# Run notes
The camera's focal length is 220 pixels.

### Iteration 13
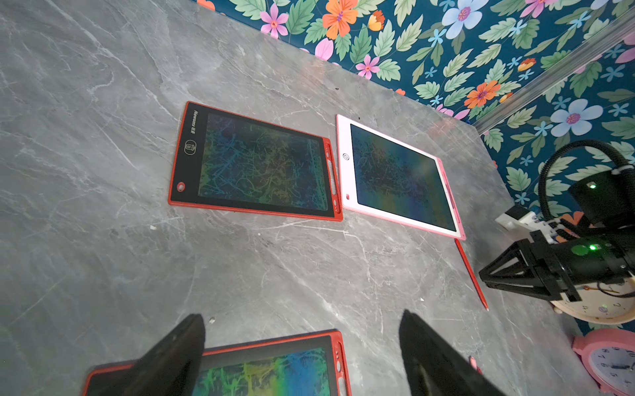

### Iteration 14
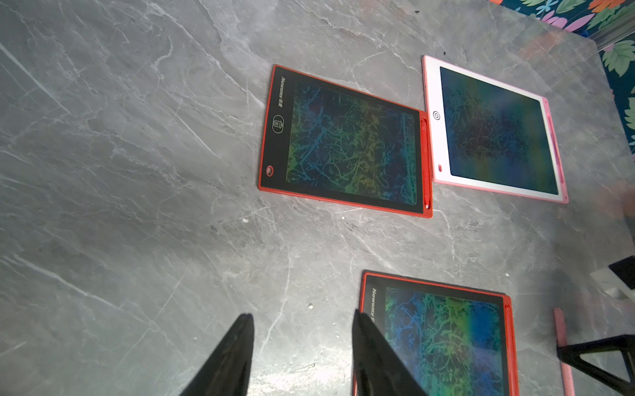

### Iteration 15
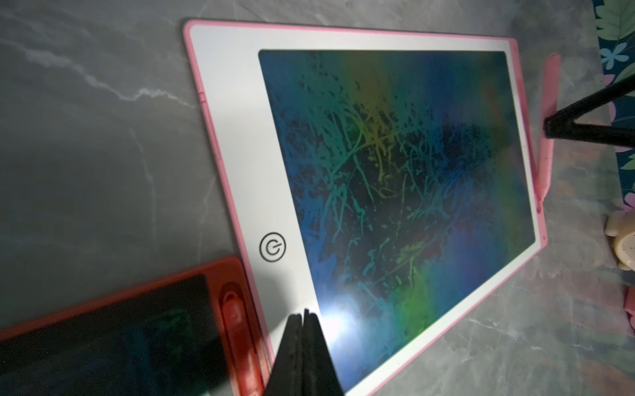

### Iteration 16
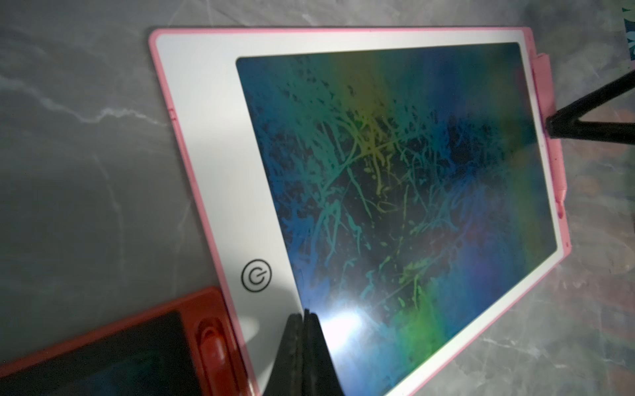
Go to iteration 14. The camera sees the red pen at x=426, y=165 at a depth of 0.300 metres.
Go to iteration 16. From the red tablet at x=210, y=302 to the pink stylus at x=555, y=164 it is 0.281 metres.
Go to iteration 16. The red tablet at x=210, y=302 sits 0.085 metres from the camera.
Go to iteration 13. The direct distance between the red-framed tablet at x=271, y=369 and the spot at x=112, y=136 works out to 0.282 metres.
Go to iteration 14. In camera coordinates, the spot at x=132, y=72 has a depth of 0.217 metres.
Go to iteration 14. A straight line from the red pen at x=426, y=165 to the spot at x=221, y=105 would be 0.265 metres long.
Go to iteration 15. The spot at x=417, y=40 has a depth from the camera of 0.153 metres.
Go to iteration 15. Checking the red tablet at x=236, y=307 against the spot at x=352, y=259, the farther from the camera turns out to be the spot at x=352, y=259.
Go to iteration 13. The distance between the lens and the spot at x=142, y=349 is 0.182 metres.
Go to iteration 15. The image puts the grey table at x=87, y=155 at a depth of 0.079 metres.
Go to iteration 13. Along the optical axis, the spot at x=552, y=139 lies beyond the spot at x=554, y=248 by 0.265 metres.
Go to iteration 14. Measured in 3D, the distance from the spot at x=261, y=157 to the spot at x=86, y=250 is 0.163 metres.
